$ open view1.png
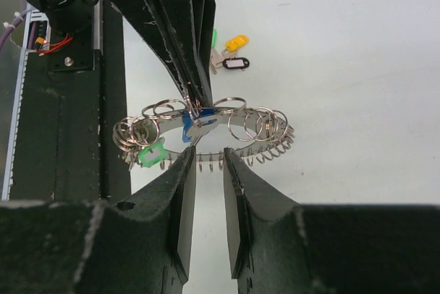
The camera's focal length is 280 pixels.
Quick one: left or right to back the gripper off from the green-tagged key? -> Right
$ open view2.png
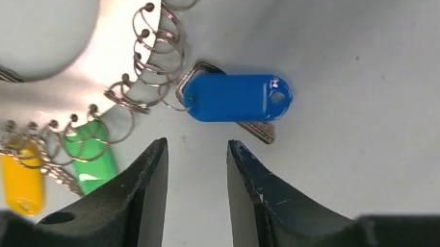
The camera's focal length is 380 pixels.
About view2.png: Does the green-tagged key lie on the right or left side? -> Left
